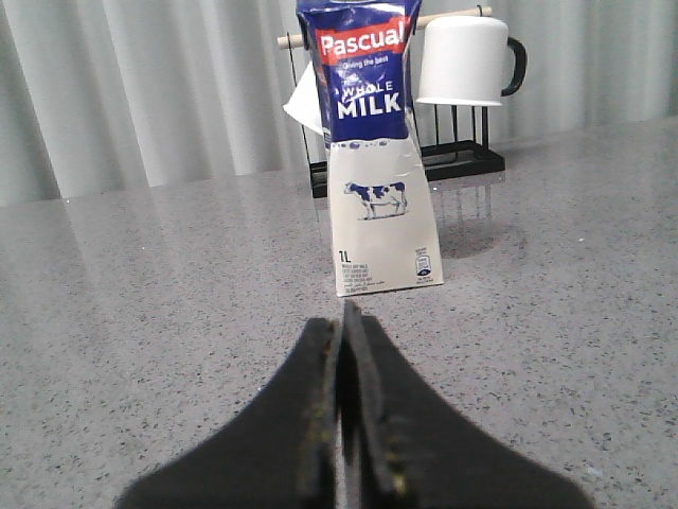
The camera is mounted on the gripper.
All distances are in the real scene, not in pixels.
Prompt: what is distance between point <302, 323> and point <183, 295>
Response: Somewhere around 11.8 centimeters.

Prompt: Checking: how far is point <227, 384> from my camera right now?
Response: Approximately 28.5 centimeters.

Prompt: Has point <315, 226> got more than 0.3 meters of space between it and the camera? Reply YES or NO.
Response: YES.

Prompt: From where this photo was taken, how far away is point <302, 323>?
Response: 33.7 centimeters, roughly.

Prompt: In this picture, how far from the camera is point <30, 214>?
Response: It's about 72.5 centimeters away.

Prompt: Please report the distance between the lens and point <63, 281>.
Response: About 46.7 centimeters.

